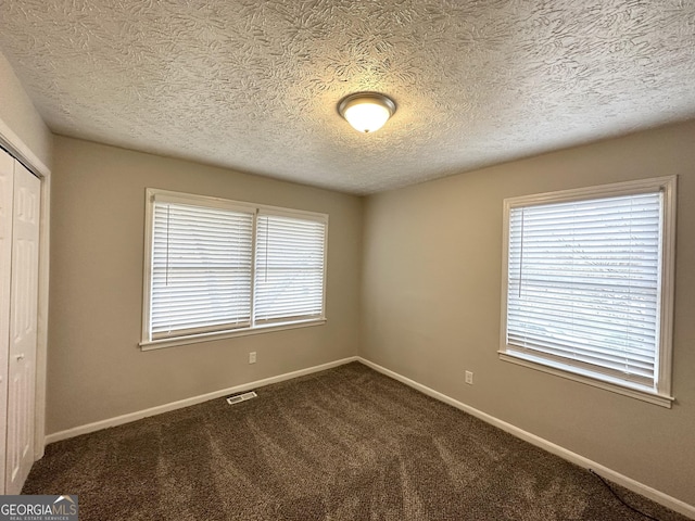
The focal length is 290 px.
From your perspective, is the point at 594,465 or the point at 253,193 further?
the point at 253,193

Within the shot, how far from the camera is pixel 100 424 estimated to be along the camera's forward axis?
2479 millimetres

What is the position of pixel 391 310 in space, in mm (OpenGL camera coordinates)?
(585, -671, -3820)

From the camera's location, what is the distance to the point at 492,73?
4.70 ft

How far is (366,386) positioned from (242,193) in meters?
2.67

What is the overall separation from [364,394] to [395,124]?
2.77 m

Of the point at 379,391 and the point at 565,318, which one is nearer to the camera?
the point at 565,318

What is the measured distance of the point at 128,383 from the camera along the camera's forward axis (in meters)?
2.62

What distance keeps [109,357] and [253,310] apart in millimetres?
1324

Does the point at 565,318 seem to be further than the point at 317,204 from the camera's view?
No

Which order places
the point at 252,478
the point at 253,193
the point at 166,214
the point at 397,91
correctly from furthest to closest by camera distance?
1. the point at 253,193
2. the point at 166,214
3. the point at 252,478
4. the point at 397,91

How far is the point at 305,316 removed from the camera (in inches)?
150

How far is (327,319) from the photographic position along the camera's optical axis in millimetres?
3982

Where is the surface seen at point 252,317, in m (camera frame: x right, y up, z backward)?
(-1.11, -0.66, -3.35)

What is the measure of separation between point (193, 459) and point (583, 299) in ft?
10.6

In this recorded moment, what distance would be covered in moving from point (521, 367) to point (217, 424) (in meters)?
2.77

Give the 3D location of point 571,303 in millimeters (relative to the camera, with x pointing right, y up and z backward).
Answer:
(1799, -344, -2305)

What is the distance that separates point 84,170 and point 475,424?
4.10m

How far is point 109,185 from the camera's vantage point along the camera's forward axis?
2494mm

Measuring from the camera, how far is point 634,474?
1.96m

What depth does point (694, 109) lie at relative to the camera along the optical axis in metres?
1.69

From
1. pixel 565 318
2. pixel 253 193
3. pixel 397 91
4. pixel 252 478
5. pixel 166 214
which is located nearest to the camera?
pixel 397 91

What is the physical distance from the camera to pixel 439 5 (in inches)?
41.9
